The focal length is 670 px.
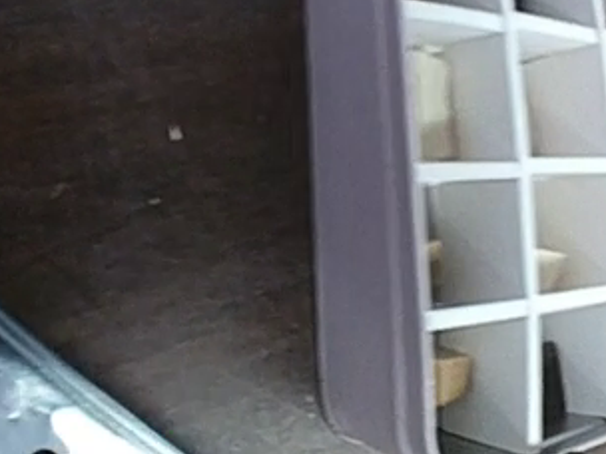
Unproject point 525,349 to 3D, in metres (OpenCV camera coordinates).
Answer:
(0.065, 0.037, 0.190)

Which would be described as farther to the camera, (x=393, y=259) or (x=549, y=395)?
(x=549, y=395)

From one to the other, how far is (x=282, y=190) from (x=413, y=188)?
0.193 ft

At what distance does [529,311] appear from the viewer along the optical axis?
18.9cm

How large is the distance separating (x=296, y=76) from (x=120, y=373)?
109 mm

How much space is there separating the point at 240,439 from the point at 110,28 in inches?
5.19

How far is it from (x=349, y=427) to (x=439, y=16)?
126 mm

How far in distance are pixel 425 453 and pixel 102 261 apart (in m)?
0.103

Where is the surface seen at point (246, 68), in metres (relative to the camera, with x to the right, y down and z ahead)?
(-0.018, -0.050, 0.208)

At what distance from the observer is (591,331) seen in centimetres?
21.8

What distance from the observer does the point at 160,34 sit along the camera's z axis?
197 mm

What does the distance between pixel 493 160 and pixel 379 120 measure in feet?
0.143

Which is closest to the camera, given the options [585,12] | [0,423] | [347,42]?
[0,423]

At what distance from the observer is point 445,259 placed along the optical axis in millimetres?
218

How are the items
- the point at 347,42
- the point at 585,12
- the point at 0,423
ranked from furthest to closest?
the point at 585,12 > the point at 347,42 > the point at 0,423

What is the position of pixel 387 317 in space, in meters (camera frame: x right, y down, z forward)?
(0.022, 0.024, 0.177)

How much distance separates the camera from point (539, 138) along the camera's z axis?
0.752ft

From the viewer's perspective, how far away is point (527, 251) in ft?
0.616

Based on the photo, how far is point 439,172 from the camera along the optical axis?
177 millimetres

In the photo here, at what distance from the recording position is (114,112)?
0.190 meters

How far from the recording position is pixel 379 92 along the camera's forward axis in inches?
6.85

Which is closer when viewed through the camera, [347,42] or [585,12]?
[347,42]

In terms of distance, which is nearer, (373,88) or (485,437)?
(373,88)
